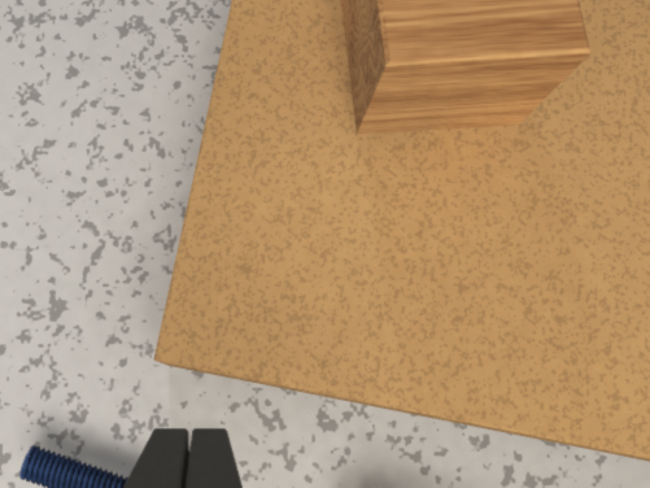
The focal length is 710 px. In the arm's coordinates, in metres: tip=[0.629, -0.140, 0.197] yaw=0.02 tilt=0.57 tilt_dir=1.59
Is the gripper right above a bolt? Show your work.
Bolt: at (65, 471)
Spot straight below the gripper: (218, 418)
Offset right in the picture ~ -0.050 m
Offset up in the picture ~ -0.017 m
Picture right, in the arm's axes = (cos(yaw), sin(yaw)) = (cos(0.02), sin(0.02)) = (1.000, 0.020)
Picture up, in the arm's axes = (-sin(yaw), cos(yaw)) = (-0.020, 1.000)
Move = offset right * picture right + offset up * picture up = -0.050 * (1.000, 0.020) + (-0.017) * (-0.020, 1.000) = (-0.050, -0.018) m
New position = tip + move = (0.629, -0.140) + (-0.050, -0.018) = (0.579, -0.158) m
Length of the move = sqrt((-0.050)**2 + (-0.018)**2) = 0.053 m
Lined up (within 0.02 m)? 0.053 >= 0.02, so no
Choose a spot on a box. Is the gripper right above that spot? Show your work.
Box: at (426, 221)
Spot straight below the gripper: (218, 418)
Offset right in the picture ~ 0.070 m
Offset up in the picture ~ 0.063 m
Picture right, in the arm's axes = (cos(yaw), sin(yaw)) = (cos(0.02), sin(0.02)) = (1.000, 0.020)
Picture up, in the arm's axes = (-sin(yaw), cos(yaw)) = (-0.020, 1.000)
Move = offset right * picture right + offset up * picture up = 0.070 * (1.000, 0.020) + 0.063 * (-0.020, 1.000) = (0.069, 0.064) m
New position = tip + move = (0.629, -0.140) + (0.069, 0.064) = (0.698, -0.076) m
Length of the move = sqrt(0.069**2 + 0.064**2) = 0.094 m
Lined up (within 0.02 m)? 0.094 >= 0.02, so no
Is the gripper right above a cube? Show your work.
Cube: at (458, 7)
Spot straight below the gripper: (218, 418)
Offset right in the picture ~ 0.069 m
Offset up in the picture ~ 0.110 m
Picture right, in the arm's axes = (cos(yaw), sin(yaw)) = (cos(0.02), sin(0.02)) = (1.000, 0.020)
Picture up, in the arm's axes = (-sin(yaw), cos(yaw)) = (-0.020, 1.000)
Move = offset right * picture right + offset up * picture up = 0.069 * (1.000, 0.020) + 0.110 * (-0.020, 1.000) = (0.067, 0.111) m
New position = tip + move = (0.629, -0.140) + (0.067, 0.111) = (0.696, -0.029) m
Length of the move = sqrt(0.067**2 + 0.111**2) = 0.130 m
Lined up (within 0.02 m)? 0.130 >= 0.02, so no
